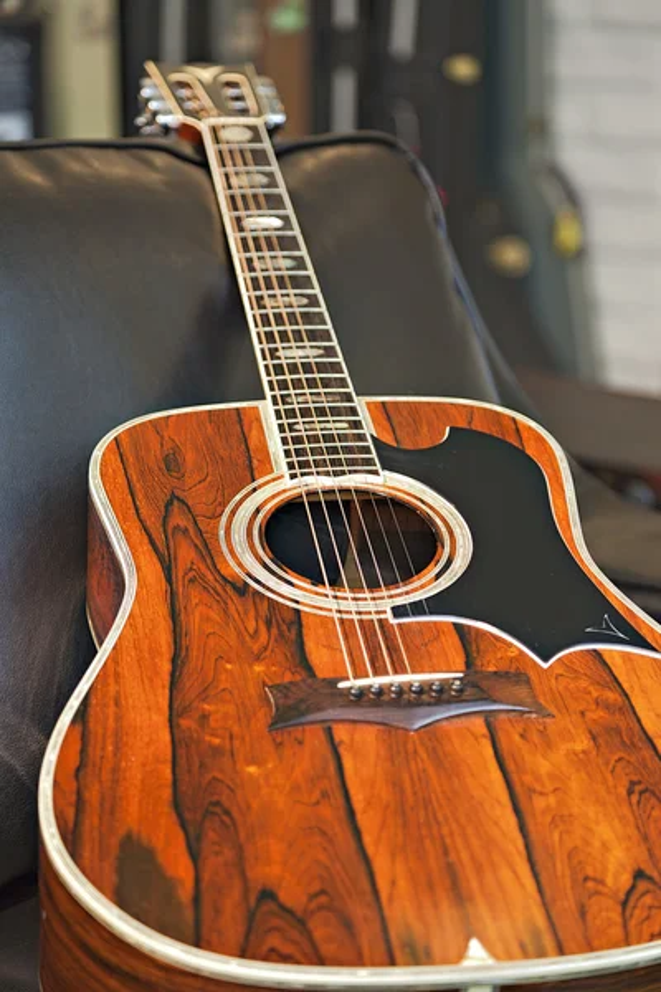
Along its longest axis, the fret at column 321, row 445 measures 5.2 centimetres.
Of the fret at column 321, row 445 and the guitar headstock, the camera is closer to the fret.
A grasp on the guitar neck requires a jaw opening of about 4.9 centimetres.
